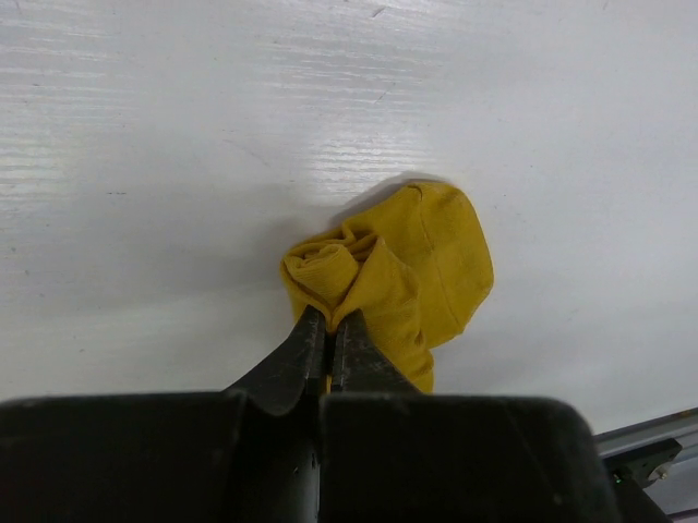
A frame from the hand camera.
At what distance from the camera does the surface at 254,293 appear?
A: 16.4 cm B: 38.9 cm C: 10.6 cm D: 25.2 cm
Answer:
A
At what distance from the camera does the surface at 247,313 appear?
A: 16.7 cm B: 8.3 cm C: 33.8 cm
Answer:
A
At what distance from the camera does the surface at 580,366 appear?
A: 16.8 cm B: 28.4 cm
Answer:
B
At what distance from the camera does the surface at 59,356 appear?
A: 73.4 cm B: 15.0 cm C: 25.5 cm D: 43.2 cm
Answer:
B
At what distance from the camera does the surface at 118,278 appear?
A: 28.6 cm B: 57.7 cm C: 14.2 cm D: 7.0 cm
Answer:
C
